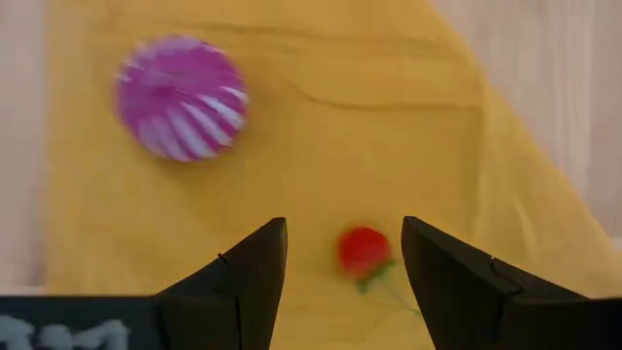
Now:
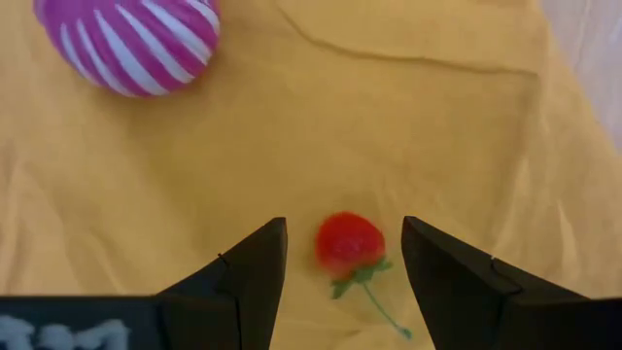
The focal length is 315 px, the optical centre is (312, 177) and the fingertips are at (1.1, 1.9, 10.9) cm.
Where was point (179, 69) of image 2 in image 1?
[223, 137]
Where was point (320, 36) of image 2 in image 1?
[319, 97]
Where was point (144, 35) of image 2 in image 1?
[199, 117]
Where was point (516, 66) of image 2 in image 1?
[465, 103]
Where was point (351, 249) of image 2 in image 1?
[366, 253]
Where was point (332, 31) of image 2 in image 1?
[328, 92]
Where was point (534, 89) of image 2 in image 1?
[480, 119]
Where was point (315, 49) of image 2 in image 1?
[316, 106]
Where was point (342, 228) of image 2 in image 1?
[357, 238]
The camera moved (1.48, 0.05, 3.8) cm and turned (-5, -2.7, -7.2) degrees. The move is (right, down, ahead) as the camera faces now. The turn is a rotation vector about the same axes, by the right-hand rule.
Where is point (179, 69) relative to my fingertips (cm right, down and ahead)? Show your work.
In image 1: (223, 137)
Lens distortion: small
With the camera's turn undone = (223, 137) rotated by (5, 2.7, 7.2) degrees = (245, 99)
Shift in x = 245 - 179 = 66 px
Pixels from centre = 245 - 312 = -67 px
Depth = (focal length × move right - pixels from centre × move ahead) / shift = (315 × 1.48 - (-67) × 3.8) / 66 = (466.2 - (-254.6)) / 66 = 720.8 / 66 = 10.9 cm
Right of the camera = (x - centre x) × depth / focal length = (179 - 312) × 10.9 / 315 = -4.6 cm
Down from the camera = (y - centre y) × depth / focal length = (69 - 177) × 10.9 / 315 = -3.7 cm
From the fingertips = (right, down, depth) - fingertips = (-4.6, -3.7, 10.9) - (1.1, 1.9, 10.9) = (-5.7, -5.6, 0.0) cm
Between the fingers? no
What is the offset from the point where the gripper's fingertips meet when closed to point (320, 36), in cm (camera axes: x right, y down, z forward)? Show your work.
In image 1: (319, 97)
Lens distortion: small
With the camera's turn undone = (319, 97) rotated by (5, 2.7, 7.2) degrees = (346, 69)
Shift in y = 69 - 36 = 33 px
Pixels from centre = 69 - 177 = -108 px
Depth = (focal length × move down - pixels from centre × move ahead) / shift = (315 × 0.05 - (-108) × 3.8) / 33 = (15.75 - (-410.4)) / 33 = 426.15 / 33 = 12.9 cm
Right of the camera = (x - centre x) × depth / focal length = (320 - 312) × 12.9 / 315 = 0.3 cm
Down from the camera = (y - centre y) × depth / focal length = (36 - 177) × 12.9 / 315 = -5.8 cm
From the fingertips = (right, down, depth) - fingertips = (0.3, -5.8, 12.9) - (1.1, 1.9, 10.9) = (-0.8, -7.7, 2.0) cm
Between the fingers? no
